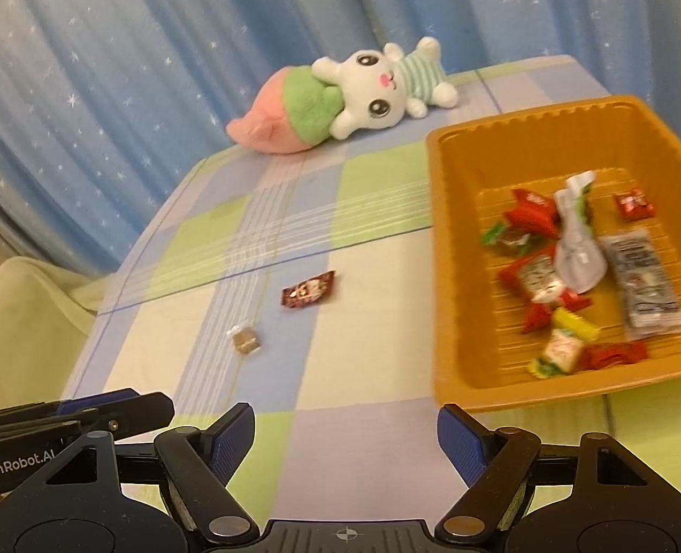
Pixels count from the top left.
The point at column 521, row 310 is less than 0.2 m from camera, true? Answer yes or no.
no
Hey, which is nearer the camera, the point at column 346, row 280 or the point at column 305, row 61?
point at column 346, row 280
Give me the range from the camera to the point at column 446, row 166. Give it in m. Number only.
0.323
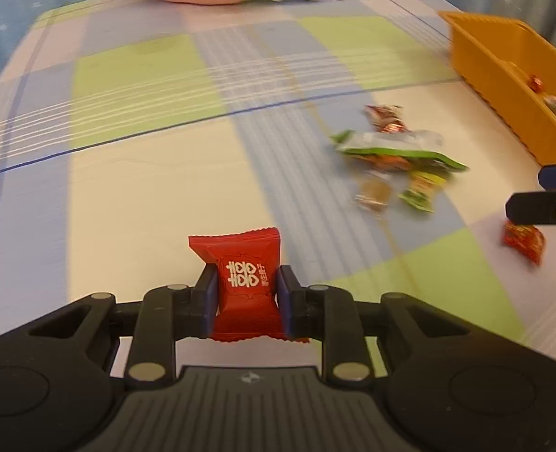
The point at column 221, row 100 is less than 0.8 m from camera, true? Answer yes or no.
yes
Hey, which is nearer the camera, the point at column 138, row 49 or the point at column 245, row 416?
point at column 245, row 416
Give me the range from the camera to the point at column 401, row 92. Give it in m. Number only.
0.338
